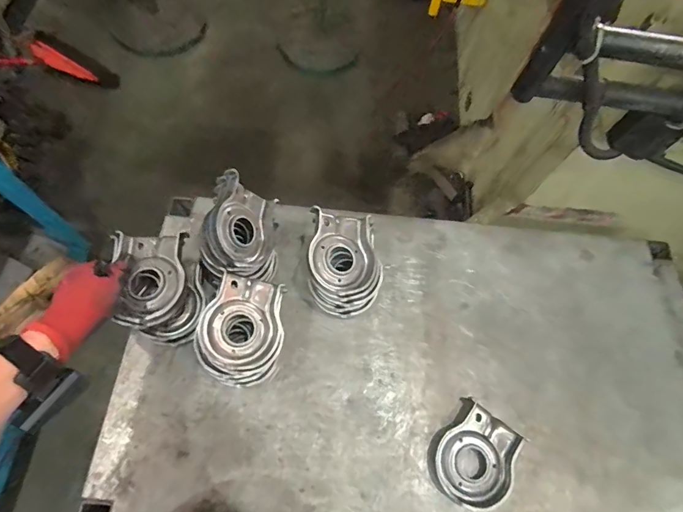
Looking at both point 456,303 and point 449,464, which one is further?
point 456,303

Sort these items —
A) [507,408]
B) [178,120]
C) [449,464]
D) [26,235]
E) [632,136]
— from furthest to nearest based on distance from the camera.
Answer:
[178,120] → [26,235] → [507,408] → [449,464] → [632,136]

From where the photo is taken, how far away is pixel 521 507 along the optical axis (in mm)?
523

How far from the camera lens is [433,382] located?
1.882ft

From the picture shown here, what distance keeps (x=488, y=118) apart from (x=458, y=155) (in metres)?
0.153

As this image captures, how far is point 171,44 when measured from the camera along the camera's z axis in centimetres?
178.8

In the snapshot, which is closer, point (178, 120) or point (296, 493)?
point (296, 493)

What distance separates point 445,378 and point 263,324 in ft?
0.929

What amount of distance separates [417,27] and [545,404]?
1936 mm

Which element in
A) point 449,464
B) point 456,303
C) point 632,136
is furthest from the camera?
point 456,303

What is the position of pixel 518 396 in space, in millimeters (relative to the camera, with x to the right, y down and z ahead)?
(267, 212, 577)

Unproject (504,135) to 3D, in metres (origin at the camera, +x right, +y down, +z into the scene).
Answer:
(0.463, -0.343, 1.094)

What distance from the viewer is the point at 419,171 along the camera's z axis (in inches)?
54.92

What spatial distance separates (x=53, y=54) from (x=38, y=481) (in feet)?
4.872

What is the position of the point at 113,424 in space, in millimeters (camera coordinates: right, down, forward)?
(-313, 232, 525)

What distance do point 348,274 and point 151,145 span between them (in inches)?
52.38

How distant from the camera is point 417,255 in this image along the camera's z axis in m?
0.660

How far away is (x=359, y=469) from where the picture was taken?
1.719ft

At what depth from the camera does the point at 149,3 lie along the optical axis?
1.773 meters

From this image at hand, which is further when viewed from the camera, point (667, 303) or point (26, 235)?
point (26, 235)

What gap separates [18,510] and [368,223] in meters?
1.403

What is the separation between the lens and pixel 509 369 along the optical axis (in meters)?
0.587

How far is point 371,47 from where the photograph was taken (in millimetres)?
1933
